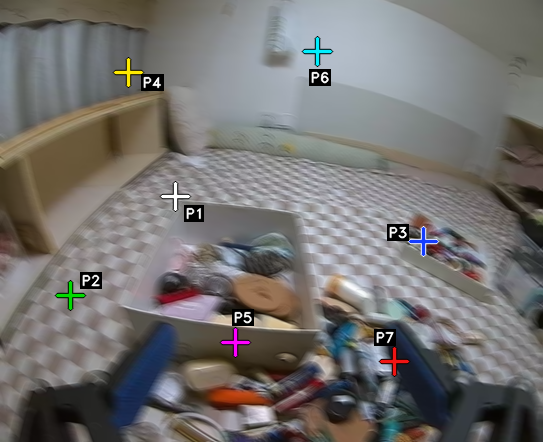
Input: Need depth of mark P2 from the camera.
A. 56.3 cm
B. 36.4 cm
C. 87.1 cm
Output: B
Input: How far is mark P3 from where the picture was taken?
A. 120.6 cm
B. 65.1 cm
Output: B
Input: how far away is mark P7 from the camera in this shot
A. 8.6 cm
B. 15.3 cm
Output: A
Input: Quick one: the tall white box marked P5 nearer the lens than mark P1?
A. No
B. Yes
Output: B
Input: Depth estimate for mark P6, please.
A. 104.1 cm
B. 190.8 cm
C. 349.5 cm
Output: A
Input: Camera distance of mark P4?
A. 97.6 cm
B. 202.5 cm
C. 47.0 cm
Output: A
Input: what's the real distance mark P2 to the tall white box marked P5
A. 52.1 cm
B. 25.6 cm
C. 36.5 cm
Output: C
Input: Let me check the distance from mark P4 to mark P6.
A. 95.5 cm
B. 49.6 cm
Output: A
